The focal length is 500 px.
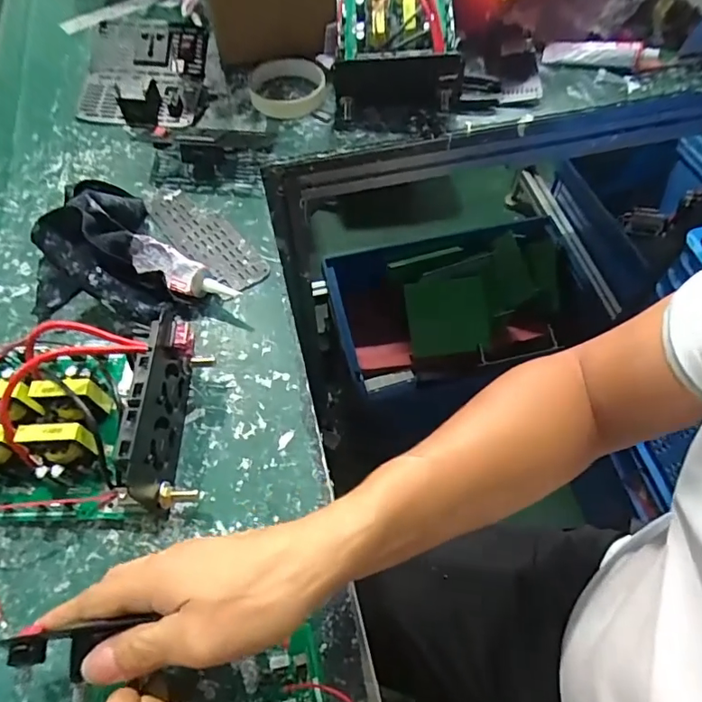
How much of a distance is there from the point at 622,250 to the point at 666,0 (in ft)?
2.635

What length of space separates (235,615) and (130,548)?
14.9 cm

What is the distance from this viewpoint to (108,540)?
1.083 feet

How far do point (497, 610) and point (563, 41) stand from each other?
642mm

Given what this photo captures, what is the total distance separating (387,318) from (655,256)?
0.727 meters

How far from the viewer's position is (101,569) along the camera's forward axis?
32.2 cm

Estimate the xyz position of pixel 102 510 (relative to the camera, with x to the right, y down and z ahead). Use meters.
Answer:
(-0.168, 0.108, 0.333)

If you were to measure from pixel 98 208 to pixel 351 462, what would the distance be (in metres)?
0.818

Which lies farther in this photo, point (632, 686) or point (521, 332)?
point (521, 332)

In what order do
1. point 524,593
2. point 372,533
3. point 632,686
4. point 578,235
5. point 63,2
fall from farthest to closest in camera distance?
point 578,235
point 63,2
point 524,593
point 632,686
point 372,533

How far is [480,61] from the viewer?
61.9 centimetres

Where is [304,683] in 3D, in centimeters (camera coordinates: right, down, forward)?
(-2.7, 19.5, 28.5)

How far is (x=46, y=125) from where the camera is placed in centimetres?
55.2

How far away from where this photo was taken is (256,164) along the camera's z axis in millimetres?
525

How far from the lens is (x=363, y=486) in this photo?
0.279 m

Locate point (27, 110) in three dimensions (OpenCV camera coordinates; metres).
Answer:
(-0.358, -0.265, 0.562)

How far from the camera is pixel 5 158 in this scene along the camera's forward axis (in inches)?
20.46

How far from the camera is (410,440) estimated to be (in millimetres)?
1196

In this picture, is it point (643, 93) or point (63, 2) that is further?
point (63, 2)

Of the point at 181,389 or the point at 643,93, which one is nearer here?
the point at 181,389

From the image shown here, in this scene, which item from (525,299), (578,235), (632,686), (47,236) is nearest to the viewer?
(632,686)

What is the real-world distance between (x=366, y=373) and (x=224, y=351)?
0.657 metres

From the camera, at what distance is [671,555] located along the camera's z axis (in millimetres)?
290
